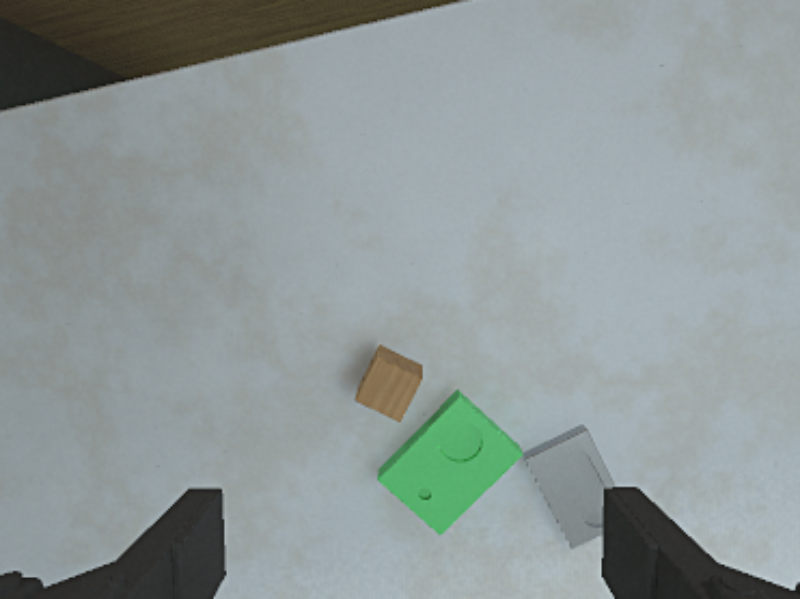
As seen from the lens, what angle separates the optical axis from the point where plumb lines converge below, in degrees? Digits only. 9
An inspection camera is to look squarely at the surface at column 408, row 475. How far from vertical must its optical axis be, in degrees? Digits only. 0
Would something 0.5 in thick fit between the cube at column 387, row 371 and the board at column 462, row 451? Yes.
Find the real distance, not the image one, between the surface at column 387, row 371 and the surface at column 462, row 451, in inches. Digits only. 3.3
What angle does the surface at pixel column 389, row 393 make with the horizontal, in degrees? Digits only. 0
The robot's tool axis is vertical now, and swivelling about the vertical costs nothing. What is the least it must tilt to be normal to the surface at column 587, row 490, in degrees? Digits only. 1
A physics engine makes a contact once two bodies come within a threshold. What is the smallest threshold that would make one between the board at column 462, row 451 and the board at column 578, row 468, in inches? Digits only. 0.2
